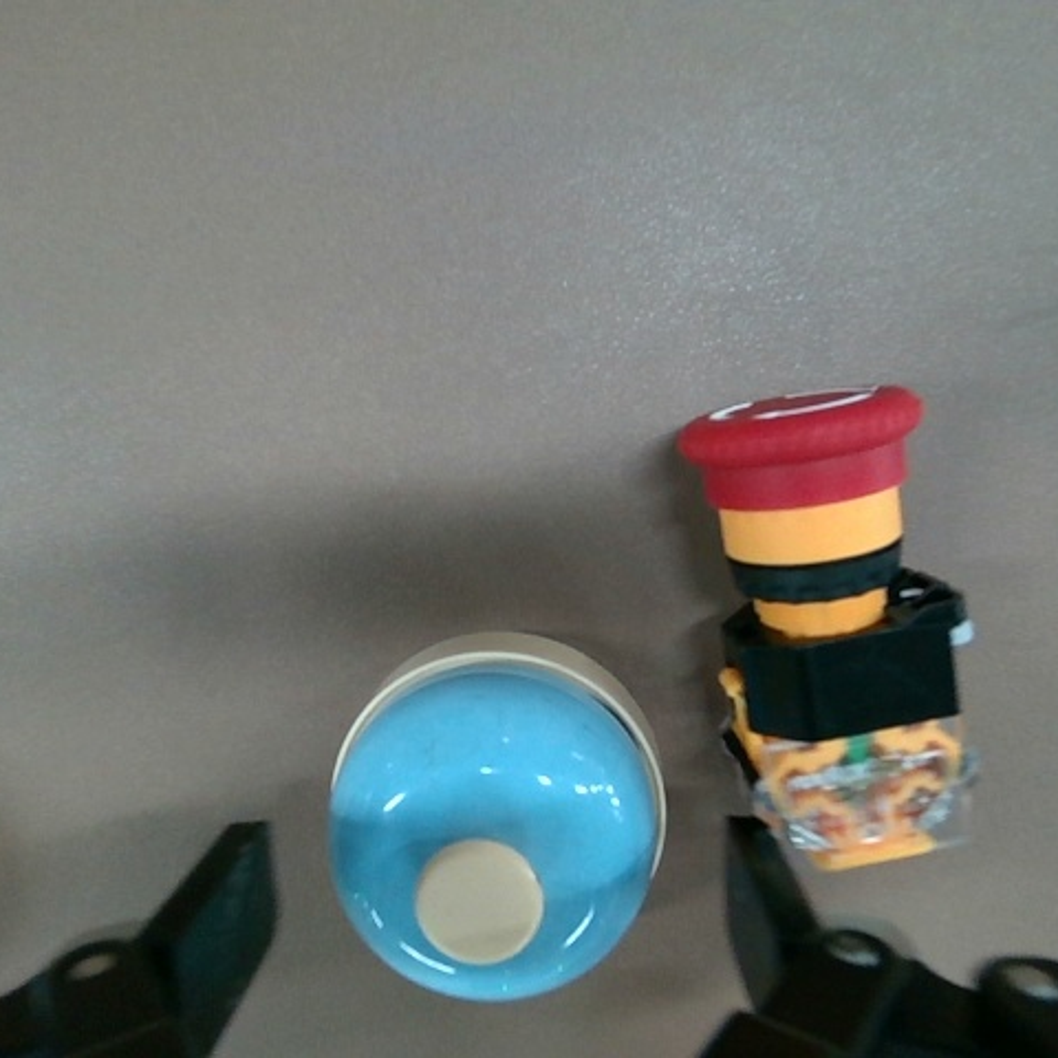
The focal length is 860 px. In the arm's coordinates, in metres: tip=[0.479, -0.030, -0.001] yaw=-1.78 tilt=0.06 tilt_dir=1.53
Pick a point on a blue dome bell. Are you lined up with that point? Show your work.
Blue dome bell: pixel (499, 814)
Where the gripper would land: (497, 843)
Gap right in the picture ≈ 0.005 m
Gap up in the picture ≈ 0.019 m
Picture right, in the arm's axes = (cos(yaw), sin(yaw)) = (cos(-1.78), sin(-1.78)) = (-0.208, -0.978)
Picture up, in the arm's axes = (-sin(yaw), cos(yaw)) = (0.978, -0.208)
Move = gap right × picture right + gap up × picture up = 0.005 × (-0.208, -0.978) + 0.019 × (0.978, -0.208) = (0.018, -0.009) m
New position = tip + move = (0.479, -0.030) + (0.018, -0.009) = (0.497, -0.039) m
Distance to move = √(0.018² + (-0.009)²) = 0.02012 m
Lined up (within 0.02 m)? 0.02012 ≥ 0.02, so no
